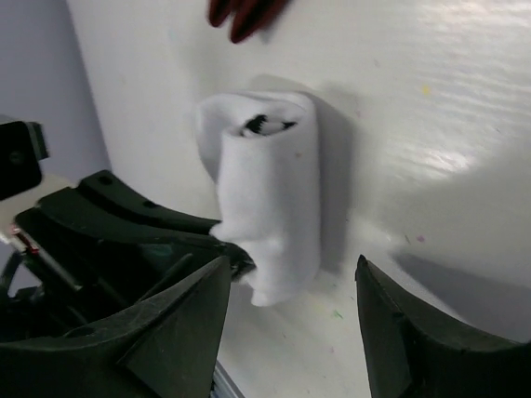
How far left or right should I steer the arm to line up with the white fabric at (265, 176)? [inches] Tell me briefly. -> Estimate: 0.4 inches left.
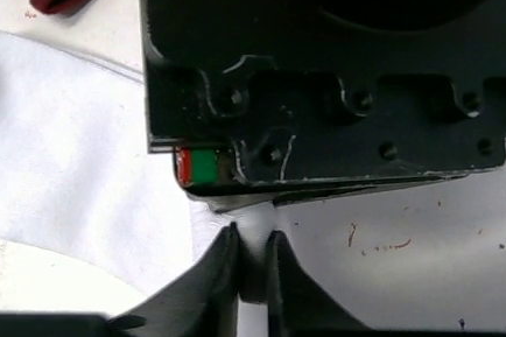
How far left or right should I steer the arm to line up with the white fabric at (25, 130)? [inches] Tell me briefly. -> Estimate: 4.1 inches left.
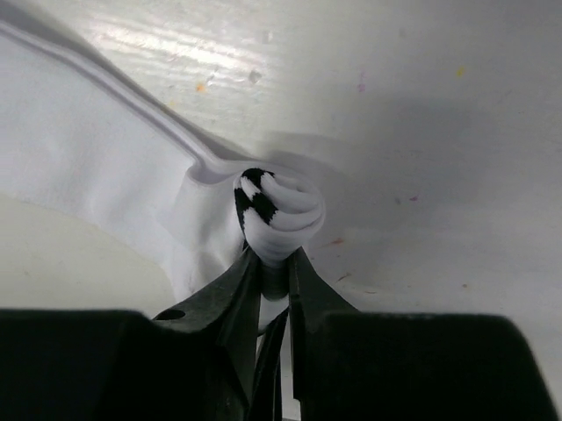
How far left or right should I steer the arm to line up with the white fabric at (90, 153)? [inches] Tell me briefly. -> Estimate: 3.2 inches left.
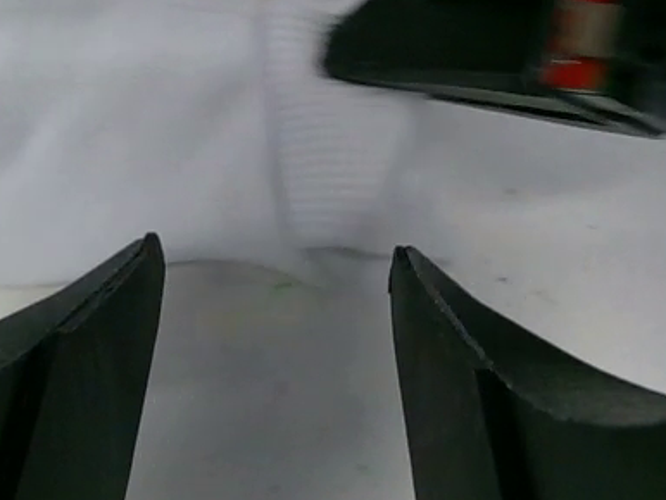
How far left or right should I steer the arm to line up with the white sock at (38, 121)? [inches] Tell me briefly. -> Estimate: 2.7 inches left.
